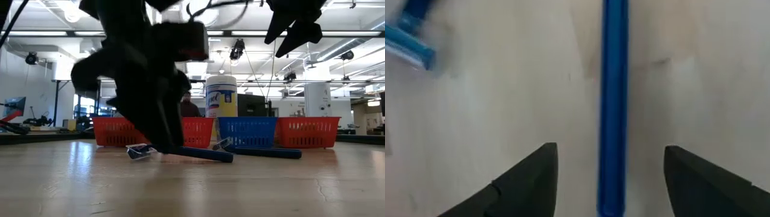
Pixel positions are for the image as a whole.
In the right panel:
What's the sideways correction so the jaws line up with the blue razor at (615, 109)? Answer in millimetres. Leave out the unit. Positive means right. -> 1
How much farther forward along the tool axis is the blue razor at (615, 109) than the fingertips? Answer in millimetres. Leave out the unit. -> 5
